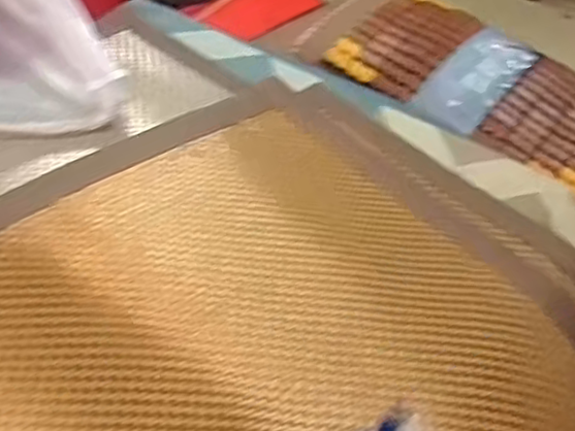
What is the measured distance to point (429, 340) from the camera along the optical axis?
486 millimetres

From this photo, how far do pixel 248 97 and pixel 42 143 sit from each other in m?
0.176

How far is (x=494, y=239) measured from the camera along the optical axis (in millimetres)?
555

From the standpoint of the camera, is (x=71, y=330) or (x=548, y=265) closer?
(x=71, y=330)

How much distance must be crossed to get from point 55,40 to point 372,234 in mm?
294

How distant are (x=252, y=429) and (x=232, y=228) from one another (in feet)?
0.528

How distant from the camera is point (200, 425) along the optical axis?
0.443m

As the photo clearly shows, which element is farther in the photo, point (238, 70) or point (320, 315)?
point (238, 70)

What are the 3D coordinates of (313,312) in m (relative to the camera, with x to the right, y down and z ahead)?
(0.018, 0.066, 0.501)

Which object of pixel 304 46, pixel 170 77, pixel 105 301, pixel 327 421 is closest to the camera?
pixel 327 421

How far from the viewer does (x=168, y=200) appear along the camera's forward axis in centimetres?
56.5

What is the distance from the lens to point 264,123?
628mm

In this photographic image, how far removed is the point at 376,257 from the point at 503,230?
0.111 meters

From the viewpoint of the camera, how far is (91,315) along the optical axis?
486mm

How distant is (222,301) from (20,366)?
0.130m

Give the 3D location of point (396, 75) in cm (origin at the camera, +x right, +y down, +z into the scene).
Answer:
(11.4, -14.5, 74.6)

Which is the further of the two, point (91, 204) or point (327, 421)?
point (91, 204)

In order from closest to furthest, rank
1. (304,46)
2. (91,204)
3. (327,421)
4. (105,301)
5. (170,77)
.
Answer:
(327,421) < (105,301) < (91,204) < (170,77) < (304,46)

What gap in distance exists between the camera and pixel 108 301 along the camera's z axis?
495mm

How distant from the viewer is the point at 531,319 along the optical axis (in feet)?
1.626

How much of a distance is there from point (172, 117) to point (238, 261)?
16.7cm

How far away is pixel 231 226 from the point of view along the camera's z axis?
0.552m

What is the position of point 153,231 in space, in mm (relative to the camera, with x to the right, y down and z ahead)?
(-97, 11, 542)
